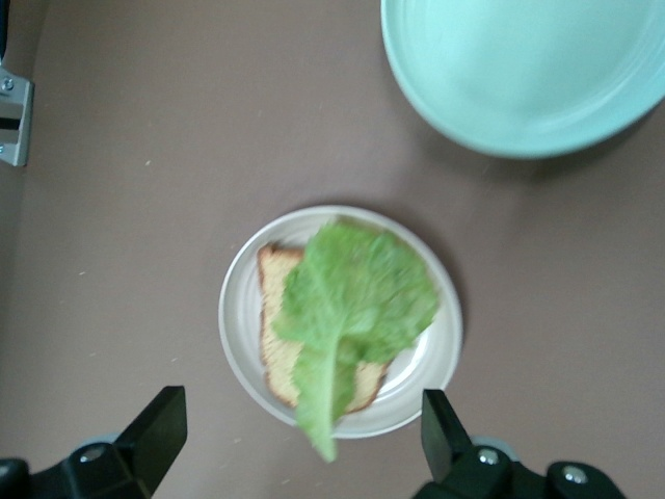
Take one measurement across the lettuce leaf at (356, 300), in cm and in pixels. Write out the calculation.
Physical size ≈ 13.9 cm
Edges: (296, 386), (399, 240)
Size in pixels = √((399 − 296)² + (386 − 240)²) = 179 px
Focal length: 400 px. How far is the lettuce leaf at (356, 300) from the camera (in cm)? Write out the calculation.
Depth = focal length × physical size / size in pixels = 400 × 13.9 / 179 = 31.1 cm
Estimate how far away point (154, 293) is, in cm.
39.0
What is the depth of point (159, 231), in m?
0.373
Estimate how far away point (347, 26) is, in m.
0.299
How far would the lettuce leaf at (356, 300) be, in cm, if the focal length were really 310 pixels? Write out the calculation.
Depth = focal length × physical size / size in pixels = 310 × 13.9 / 179 = 24.1 cm
